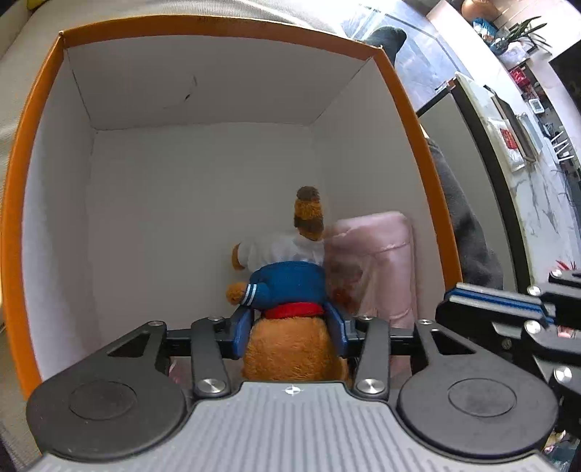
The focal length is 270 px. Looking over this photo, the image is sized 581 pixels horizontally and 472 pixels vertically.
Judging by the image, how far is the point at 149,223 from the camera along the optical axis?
0.545 ft

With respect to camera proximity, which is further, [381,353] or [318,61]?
[318,61]

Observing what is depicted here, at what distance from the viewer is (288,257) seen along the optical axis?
0.122 metres

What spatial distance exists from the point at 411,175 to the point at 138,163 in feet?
0.608

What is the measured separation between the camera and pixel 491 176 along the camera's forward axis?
45.5 cm

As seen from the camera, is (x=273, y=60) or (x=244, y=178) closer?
(x=273, y=60)

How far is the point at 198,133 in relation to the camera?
18.9 centimetres

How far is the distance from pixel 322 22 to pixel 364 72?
266 millimetres

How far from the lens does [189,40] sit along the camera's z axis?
0.352ft

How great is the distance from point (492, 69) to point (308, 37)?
6.932 ft

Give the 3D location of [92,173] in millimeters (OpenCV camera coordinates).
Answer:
(-152, -52, 155)

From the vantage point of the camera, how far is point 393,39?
0.299 m

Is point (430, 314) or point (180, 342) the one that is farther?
point (430, 314)

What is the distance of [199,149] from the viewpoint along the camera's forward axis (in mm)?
188

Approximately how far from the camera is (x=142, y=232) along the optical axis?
0.163 m

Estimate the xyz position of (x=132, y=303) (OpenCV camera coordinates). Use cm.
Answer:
(-10.8, 4.0, 15.2)

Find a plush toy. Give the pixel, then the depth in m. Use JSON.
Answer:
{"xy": [288, 283], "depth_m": 0.117}

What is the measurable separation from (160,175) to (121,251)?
6.1 centimetres
